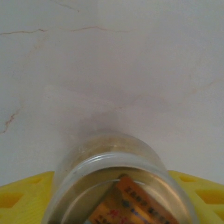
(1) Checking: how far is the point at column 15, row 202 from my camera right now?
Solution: 7.1 cm
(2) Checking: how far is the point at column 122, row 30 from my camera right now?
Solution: 14.6 cm
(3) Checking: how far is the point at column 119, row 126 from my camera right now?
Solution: 14.0 cm
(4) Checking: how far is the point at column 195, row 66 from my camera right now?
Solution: 14.8 cm
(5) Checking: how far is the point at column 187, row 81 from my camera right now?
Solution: 14.7 cm
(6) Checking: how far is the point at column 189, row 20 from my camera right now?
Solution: 15.1 cm
